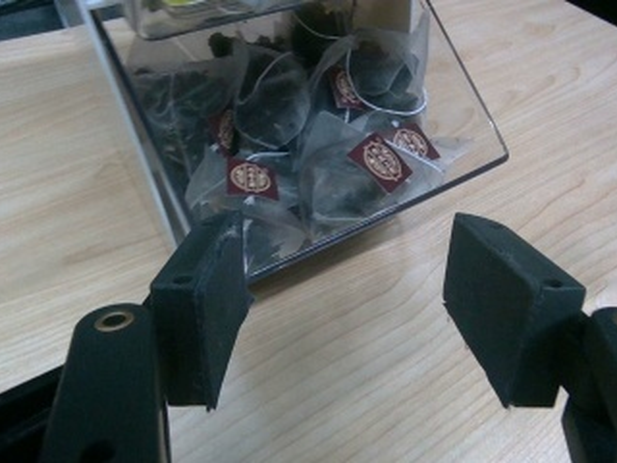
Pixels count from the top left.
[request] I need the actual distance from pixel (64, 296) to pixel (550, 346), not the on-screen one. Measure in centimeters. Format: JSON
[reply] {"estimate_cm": 21.0}
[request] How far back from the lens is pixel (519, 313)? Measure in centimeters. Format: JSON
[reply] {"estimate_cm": 7.6}
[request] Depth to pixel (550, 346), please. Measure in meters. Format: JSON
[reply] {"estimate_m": 0.074}
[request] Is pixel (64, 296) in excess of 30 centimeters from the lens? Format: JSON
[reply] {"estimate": false}
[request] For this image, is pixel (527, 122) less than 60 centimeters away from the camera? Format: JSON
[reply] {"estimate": true}
